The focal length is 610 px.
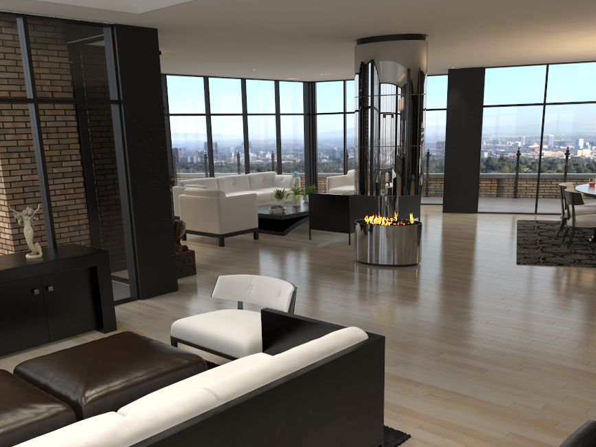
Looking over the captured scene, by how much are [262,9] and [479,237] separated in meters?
5.52

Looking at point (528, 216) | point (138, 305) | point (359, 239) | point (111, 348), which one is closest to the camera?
point (111, 348)

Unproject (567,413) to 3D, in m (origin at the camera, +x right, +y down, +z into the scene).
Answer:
(1.65, 1.16, 3.63)

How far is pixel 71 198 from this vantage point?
19.3 ft

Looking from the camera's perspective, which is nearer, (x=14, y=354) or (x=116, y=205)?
(x=14, y=354)

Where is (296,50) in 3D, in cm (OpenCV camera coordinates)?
(-2, -231, 853)

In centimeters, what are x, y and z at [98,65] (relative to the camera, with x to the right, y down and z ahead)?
(-191, -151, 604)

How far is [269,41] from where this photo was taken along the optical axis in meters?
7.59

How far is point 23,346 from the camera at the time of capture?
193 inches

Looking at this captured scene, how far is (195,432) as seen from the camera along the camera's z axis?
205 cm

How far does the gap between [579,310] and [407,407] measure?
109 inches

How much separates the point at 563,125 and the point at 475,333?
25.5 feet

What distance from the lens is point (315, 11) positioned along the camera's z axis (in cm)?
573

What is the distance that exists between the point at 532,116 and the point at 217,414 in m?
11.0

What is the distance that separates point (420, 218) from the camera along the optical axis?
11737 mm

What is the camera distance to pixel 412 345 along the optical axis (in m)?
4.88

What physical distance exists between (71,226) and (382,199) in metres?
3.78

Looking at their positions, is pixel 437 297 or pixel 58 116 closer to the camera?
pixel 58 116

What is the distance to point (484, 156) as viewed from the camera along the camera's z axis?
12113 millimetres

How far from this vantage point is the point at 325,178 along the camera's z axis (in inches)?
572

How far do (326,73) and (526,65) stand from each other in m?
3.66

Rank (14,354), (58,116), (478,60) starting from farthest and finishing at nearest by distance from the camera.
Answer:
(478,60)
(58,116)
(14,354)
